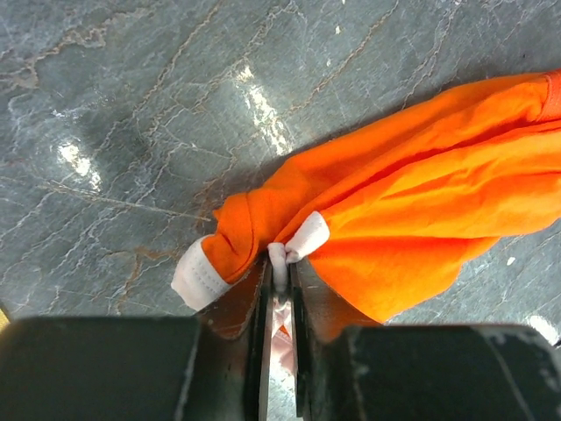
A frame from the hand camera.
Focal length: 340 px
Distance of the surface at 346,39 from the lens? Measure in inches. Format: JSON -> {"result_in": 5.3}
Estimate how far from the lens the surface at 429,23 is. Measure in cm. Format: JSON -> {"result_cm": 14.7}
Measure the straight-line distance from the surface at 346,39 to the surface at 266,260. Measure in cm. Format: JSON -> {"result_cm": 9.3}
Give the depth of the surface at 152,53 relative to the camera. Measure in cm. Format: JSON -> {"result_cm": 11.3}
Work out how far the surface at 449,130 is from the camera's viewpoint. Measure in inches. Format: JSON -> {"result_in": 5.7}
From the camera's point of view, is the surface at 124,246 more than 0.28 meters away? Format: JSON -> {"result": false}
